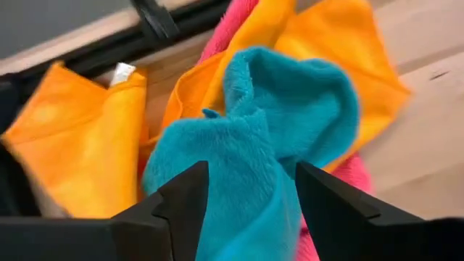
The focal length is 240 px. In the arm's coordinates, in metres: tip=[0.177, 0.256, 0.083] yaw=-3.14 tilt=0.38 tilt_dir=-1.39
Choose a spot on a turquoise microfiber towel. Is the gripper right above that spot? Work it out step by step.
Turquoise microfiber towel: at (253, 145)
Spot straight below the gripper: (254, 165)
Offset right in the image ≈ -0.001 m
Offset up in the image ≈ 0.012 m
Image right, in the arm's axes = (cos(yaw), sin(yaw)) = (cos(-3.14), sin(-3.14)) = (-1.000, -0.002)
Image up, in the arm's axes = (-sin(yaw), cos(yaw)) = (0.002, -1.000)
Move = offset right × image right + offset up × image up = -0.001 × (-1.000, -0.002) + 0.012 × (0.002, -1.000) = (0.001, -0.012) m
Goal = tip + move = (0.177, 0.256) + (0.001, -0.012) = (0.178, 0.244) m
Distance to move = √(0.001² + (-0.012)²) = 0.012 m
Lined up (within 0.02 m)? 0.012 < 0.02, so yes
